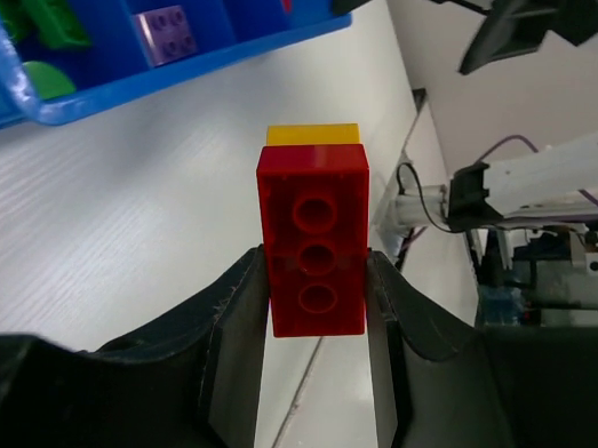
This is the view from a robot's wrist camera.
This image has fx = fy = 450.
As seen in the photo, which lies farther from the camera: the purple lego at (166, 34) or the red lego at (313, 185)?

The purple lego

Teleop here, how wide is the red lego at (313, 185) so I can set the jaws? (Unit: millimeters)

31 mm

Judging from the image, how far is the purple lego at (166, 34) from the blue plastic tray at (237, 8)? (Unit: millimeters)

123 mm

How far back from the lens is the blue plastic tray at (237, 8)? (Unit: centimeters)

39.6 cm

